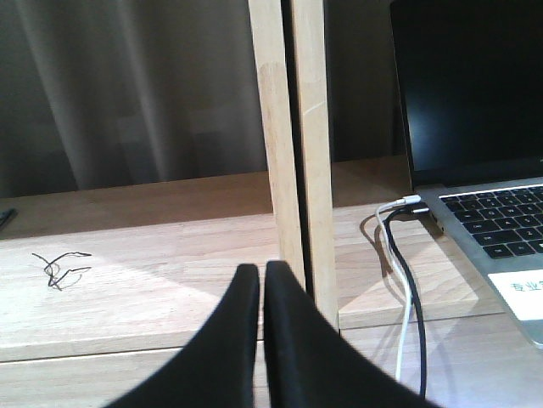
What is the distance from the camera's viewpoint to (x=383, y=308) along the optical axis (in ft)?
1.126

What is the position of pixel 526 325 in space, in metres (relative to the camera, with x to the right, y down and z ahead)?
(0.185, 0.096, 0.297)

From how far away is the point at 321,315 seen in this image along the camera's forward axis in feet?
0.291

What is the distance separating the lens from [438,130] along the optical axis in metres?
0.482

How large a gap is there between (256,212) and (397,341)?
22.0 centimetres

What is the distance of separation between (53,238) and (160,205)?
0.431 ft

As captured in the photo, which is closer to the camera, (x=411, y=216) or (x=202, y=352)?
(x=202, y=352)

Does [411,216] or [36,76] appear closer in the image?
[411,216]

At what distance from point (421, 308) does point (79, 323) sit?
0.942 ft

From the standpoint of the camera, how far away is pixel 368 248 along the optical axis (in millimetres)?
414

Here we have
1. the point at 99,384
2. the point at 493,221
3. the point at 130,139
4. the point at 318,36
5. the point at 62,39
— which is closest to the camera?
the point at 318,36

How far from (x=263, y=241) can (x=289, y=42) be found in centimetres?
23.9

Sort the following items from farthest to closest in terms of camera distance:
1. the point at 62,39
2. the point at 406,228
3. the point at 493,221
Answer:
the point at 62,39 → the point at 406,228 → the point at 493,221

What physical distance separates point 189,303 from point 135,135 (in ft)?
1.223

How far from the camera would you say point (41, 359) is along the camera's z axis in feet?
1.182

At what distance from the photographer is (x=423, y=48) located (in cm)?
48.0

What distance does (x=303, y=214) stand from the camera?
32.0 cm

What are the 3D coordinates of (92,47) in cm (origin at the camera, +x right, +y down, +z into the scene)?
(-24.3, -20.1, 60.9)

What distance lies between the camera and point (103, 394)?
1.240ft

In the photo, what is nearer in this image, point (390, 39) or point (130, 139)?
point (390, 39)

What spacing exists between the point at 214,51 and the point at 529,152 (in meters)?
0.429

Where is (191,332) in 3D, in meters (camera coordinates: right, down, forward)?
(-0.057, 0.119, 0.345)

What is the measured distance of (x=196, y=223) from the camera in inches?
19.70
